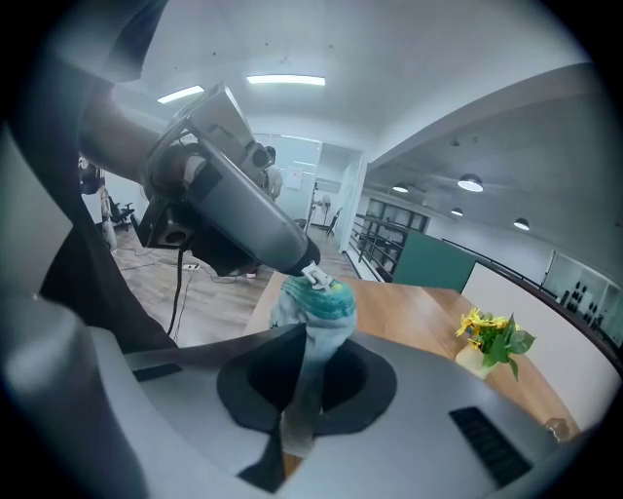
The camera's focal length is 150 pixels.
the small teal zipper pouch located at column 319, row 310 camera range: 9cm
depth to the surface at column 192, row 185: 6cm
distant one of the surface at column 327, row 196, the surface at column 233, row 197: the surface at column 327, row 196
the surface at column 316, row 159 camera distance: 284cm
